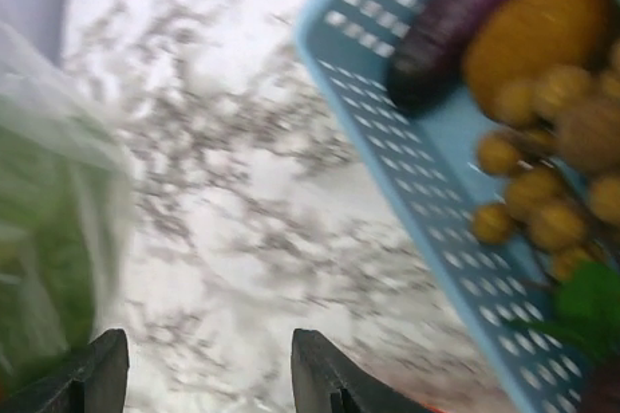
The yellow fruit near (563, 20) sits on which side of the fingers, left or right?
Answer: Right
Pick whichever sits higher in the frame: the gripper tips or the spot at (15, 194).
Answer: The spot at (15, 194)
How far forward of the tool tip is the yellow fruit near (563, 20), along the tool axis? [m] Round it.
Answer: Roughly 0.15 meters
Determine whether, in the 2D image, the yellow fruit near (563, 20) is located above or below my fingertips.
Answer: Above
